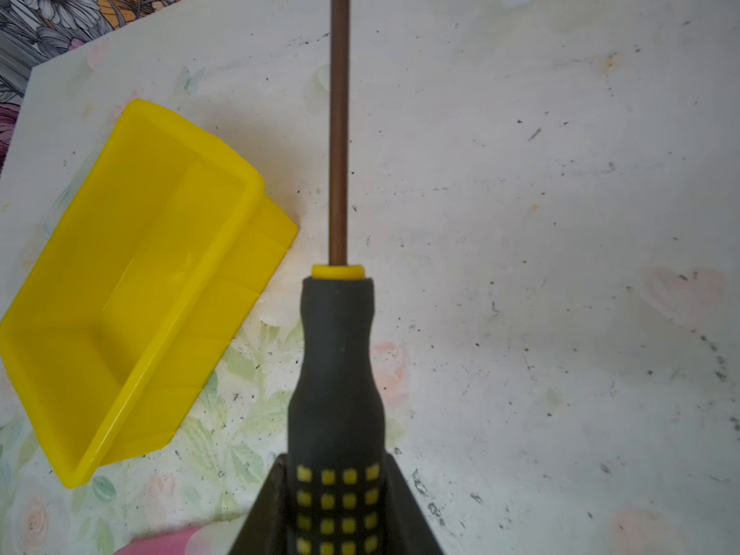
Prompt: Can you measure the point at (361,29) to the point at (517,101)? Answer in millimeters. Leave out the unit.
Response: 159

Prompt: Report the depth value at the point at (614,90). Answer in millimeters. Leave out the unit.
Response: 225

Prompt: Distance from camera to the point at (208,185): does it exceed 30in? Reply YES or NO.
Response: NO

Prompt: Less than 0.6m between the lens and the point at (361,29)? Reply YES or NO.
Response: YES

